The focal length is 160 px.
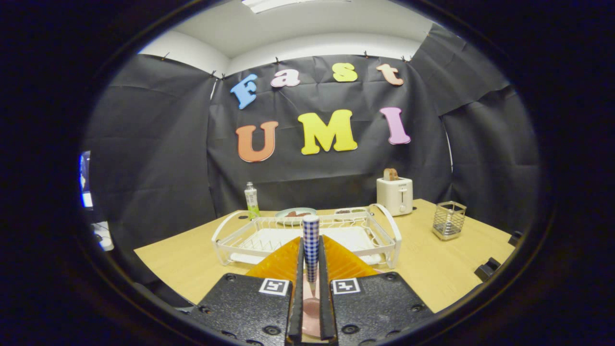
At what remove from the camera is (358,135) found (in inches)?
35.95

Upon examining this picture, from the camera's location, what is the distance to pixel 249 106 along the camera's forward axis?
0.977 m

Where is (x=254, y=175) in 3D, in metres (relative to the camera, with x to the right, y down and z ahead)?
(-0.377, -0.012, 0.977)

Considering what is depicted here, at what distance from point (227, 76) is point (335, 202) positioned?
1.616 m

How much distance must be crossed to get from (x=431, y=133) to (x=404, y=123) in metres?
0.242

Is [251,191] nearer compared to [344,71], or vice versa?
[251,191]

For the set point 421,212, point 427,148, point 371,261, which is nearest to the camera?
point 371,261

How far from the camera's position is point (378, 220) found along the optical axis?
54.8 centimetres

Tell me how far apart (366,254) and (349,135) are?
83.3 centimetres

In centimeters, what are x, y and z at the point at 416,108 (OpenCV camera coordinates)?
(78.0, -58.7, 83.7)

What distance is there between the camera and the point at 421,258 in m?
0.236

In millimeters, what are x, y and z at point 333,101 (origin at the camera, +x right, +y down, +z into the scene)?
(143, -582, 919)

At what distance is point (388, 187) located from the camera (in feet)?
1.933

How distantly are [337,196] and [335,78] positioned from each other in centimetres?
97.8

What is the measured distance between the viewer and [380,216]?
0.602 m

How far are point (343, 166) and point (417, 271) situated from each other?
2.584ft

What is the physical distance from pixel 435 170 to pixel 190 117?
1.819 m

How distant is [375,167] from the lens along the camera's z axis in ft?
2.942

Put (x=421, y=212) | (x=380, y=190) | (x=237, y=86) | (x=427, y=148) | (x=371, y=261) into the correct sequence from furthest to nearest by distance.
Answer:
(x=237, y=86) → (x=427, y=148) → (x=380, y=190) → (x=421, y=212) → (x=371, y=261)

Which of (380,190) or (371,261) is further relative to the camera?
(380,190)

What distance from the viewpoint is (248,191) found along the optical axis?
693mm

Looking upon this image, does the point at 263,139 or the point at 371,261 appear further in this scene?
the point at 263,139

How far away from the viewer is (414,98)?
2.738 feet
